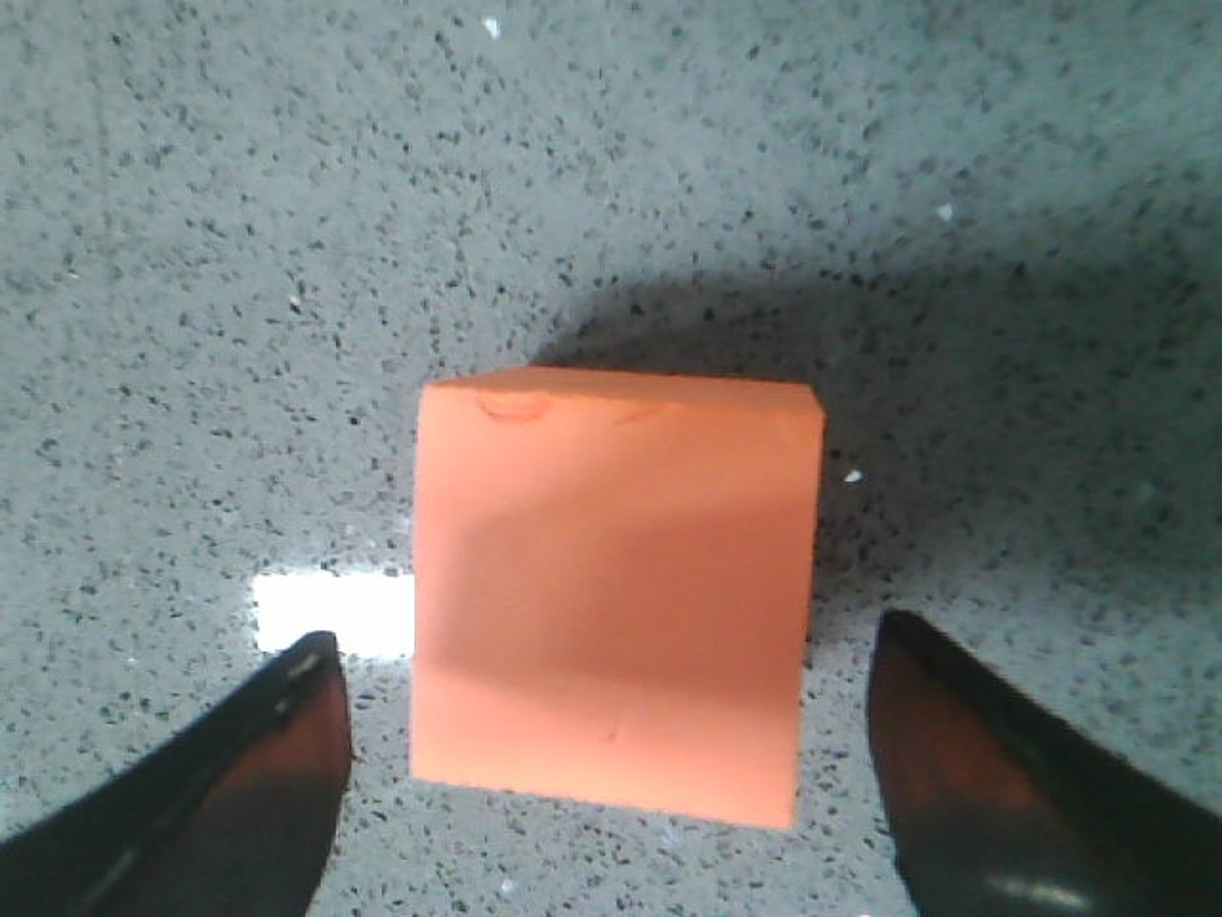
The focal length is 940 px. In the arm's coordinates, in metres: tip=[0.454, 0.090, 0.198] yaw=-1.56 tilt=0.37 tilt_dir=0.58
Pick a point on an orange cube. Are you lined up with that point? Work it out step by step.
Orange cube: pixel (617, 520)
Spot straight below the gripper: (659, 644)
Offset right in the image: about -0.006 m
Offset up in the image: about 0.019 m
Image right, in the arm's axes = (cos(yaw), sin(yaw)) = (cos(-1.56), sin(-1.56)) = (0.011, -1.000)
Image up, in the arm's axes = (-sin(yaw), cos(yaw)) = (1.000, 0.011)
Move = offset right * image right + offset up * image up = -0.006 * (0.011, -1.000) + 0.019 * (1.000, 0.011) = (0.019, 0.006) m
Target = tip + move = (0.454, 0.090) + (0.019, 0.006) = (0.473, 0.096) m
Length of the move = sqrt(0.019^2 + 0.006^2) = 0.01992 m
Lined up (within 0.02 m)? 0.01992 < 0.02, so yes
